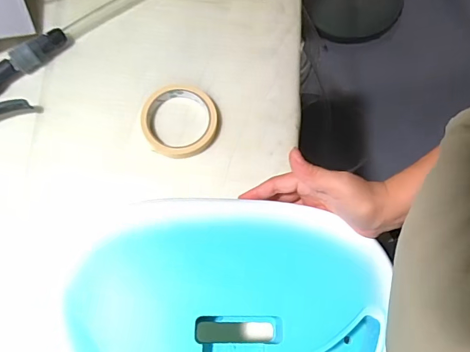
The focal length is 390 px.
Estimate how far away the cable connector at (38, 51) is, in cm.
50.3
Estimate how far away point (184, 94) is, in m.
0.49
